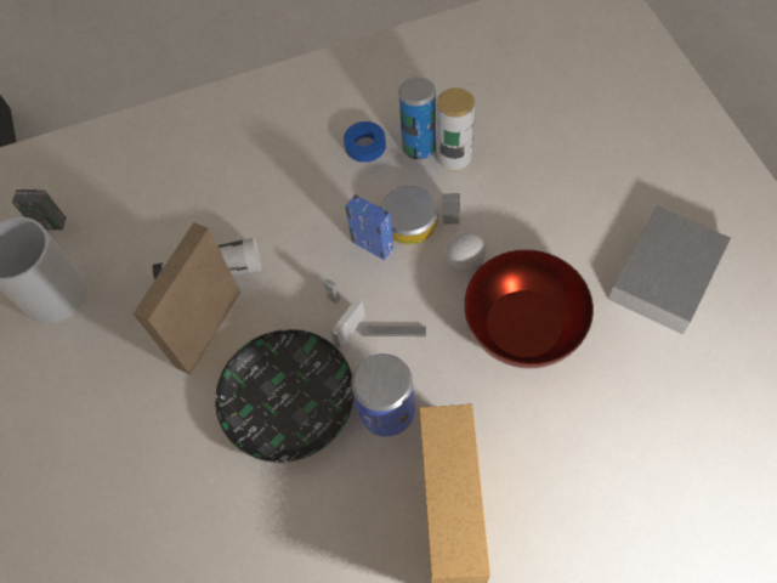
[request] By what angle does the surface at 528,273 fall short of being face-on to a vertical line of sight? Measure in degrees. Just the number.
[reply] 52
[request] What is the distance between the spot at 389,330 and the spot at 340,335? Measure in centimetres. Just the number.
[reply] 7
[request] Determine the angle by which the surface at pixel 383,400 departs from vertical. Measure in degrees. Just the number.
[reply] 89
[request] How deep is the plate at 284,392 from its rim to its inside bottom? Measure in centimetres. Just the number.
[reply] 2
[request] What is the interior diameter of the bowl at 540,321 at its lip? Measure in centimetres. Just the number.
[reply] 16
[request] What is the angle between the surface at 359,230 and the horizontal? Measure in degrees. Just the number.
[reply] 90
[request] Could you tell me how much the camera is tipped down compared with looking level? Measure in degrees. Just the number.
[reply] 62
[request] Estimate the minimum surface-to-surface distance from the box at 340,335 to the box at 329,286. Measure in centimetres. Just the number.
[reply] 3
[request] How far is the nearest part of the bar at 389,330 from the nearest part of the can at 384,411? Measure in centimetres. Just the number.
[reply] 7
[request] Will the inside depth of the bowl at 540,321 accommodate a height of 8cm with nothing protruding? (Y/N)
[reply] N
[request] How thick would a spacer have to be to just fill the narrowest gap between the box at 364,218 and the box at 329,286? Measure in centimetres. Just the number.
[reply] 9
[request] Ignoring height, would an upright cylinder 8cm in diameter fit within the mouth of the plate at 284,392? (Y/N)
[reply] Y
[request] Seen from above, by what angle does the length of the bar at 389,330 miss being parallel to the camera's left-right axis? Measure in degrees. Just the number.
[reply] 2
